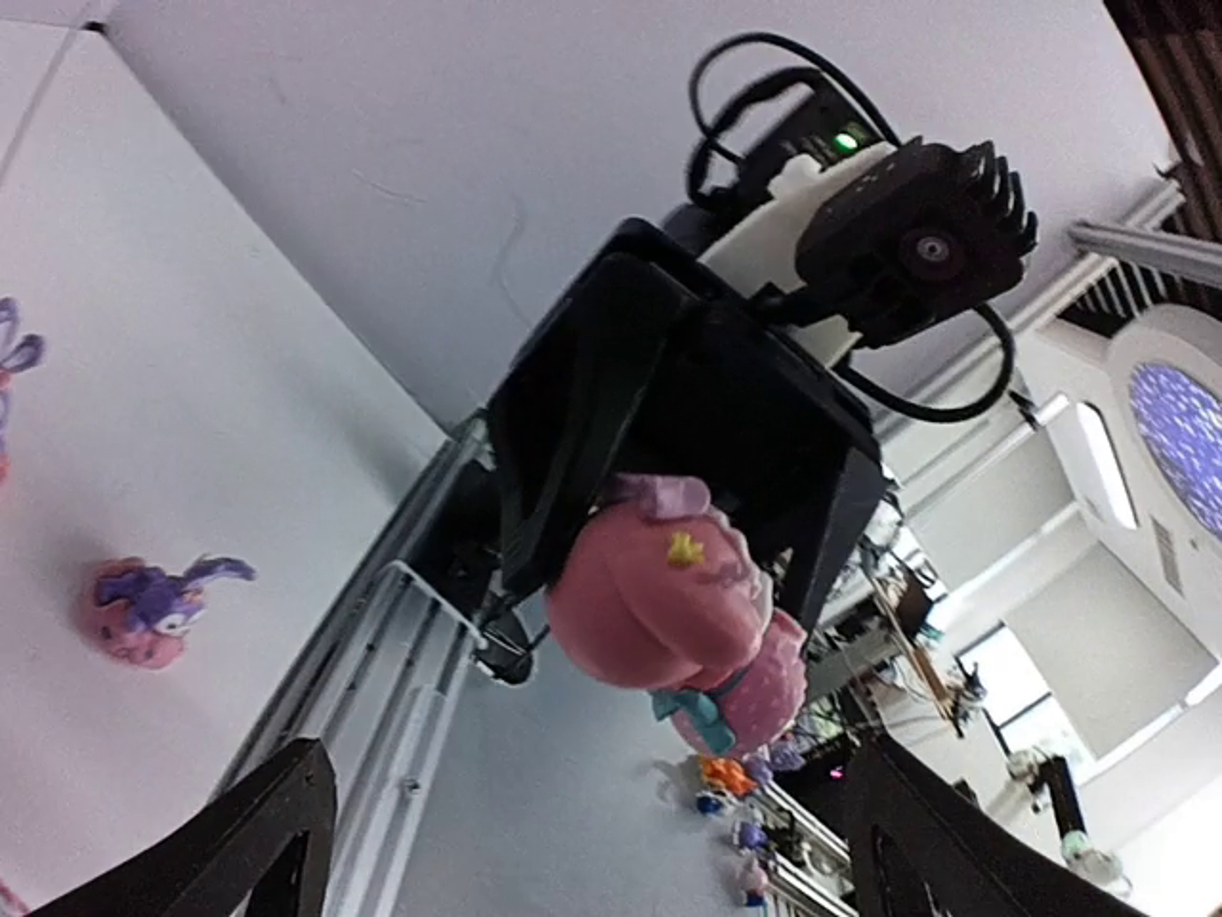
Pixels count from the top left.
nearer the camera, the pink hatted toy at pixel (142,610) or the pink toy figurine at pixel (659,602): the pink toy figurine
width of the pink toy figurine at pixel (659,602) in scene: 3.1 cm
